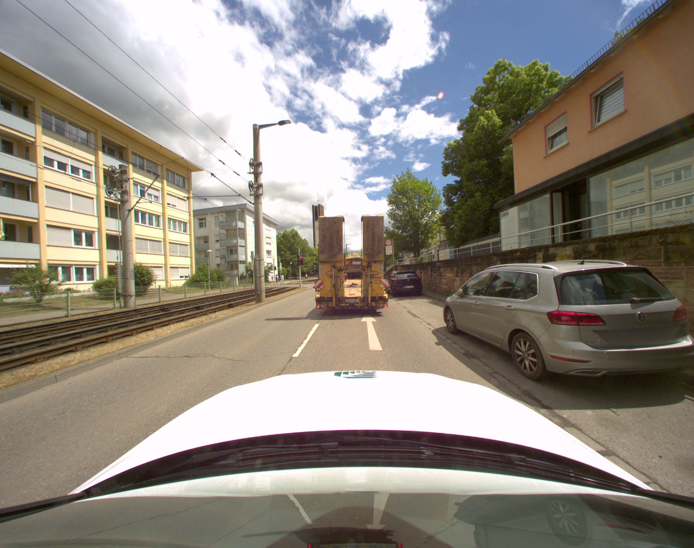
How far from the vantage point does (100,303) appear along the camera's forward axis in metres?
15.7

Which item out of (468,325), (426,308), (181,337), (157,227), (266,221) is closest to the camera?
(468,325)

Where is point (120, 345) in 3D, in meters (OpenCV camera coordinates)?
(-5.39, 1.68, 6.03)

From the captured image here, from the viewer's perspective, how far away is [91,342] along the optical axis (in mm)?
6557

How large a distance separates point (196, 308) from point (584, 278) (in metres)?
14.8

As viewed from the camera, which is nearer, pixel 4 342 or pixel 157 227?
pixel 4 342

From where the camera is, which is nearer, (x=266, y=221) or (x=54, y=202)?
(x=54, y=202)

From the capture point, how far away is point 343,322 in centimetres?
797

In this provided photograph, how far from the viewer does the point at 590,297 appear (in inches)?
120

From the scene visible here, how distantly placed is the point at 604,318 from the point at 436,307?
7524 millimetres

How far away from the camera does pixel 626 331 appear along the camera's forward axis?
9.39ft

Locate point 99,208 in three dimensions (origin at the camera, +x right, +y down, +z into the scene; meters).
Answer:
(-20.22, -5.09, 20.83)

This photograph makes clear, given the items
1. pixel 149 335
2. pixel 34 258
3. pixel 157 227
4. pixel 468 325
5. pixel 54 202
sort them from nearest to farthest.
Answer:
1. pixel 468 325
2. pixel 149 335
3. pixel 34 258
4. pixel 54 202
5. pixel 157 227

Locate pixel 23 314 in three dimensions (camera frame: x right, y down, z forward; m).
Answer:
(-15.24, 1.91, 12.07)

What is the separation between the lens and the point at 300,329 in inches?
274

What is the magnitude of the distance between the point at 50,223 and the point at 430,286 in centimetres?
2618

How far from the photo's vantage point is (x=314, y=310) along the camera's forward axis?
423 inches

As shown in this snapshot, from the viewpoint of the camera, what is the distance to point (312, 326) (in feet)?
27.0

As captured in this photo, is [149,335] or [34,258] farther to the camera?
[34,258]

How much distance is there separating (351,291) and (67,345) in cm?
764

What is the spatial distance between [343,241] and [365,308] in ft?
7.94

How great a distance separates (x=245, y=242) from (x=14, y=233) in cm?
2899

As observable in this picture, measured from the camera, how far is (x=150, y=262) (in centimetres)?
2535
